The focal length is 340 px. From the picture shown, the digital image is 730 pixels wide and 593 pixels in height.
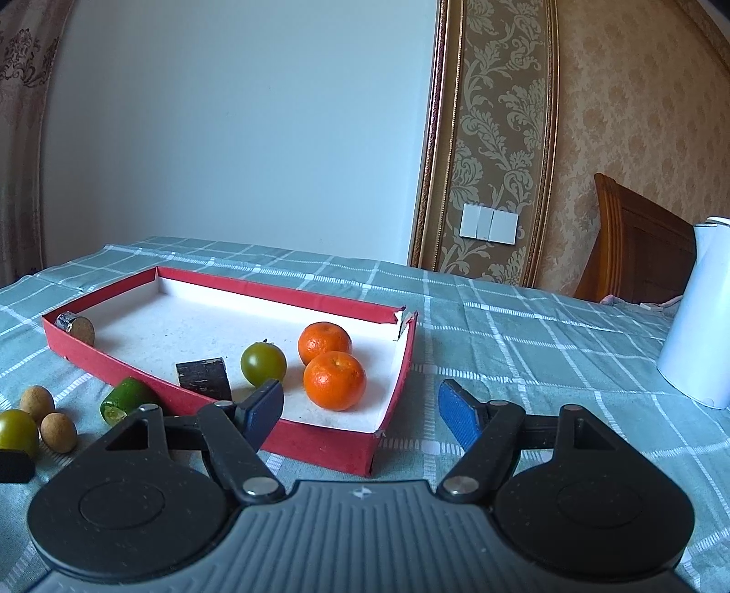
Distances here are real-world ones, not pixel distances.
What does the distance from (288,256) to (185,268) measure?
20.9 centimetres

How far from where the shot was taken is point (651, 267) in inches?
37.12

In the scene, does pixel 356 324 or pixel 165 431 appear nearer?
pixel 165 431

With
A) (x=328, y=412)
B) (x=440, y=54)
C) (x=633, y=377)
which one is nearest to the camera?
(x=328, y=412)

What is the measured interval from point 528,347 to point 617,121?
1.142m

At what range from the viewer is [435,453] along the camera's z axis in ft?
0.669

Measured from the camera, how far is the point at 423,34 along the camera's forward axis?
0.720 meters

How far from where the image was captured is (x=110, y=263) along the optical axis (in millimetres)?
492

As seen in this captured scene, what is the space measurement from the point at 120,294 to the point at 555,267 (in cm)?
116.2

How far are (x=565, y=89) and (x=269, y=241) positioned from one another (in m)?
1.072

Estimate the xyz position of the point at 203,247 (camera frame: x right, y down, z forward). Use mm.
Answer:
(-334, -119, 660)

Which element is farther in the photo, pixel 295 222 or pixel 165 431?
pixel 295 222

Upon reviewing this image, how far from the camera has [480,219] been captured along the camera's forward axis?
0.868 m

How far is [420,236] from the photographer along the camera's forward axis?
86.0 centimetres

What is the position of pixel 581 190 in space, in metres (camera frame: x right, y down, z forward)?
(0.743, -0.382, 0.933)

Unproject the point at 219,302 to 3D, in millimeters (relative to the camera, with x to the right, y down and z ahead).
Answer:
(-164, -2, 371)

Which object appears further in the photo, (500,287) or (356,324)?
(500,287)

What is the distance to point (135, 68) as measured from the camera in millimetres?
675

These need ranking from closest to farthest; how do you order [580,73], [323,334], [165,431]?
[165,431], [323,334], [580,73]

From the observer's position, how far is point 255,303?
1.199ft

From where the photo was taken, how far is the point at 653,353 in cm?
39.5

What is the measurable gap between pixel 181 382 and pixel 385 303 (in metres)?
0.317

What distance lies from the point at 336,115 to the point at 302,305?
672 mm
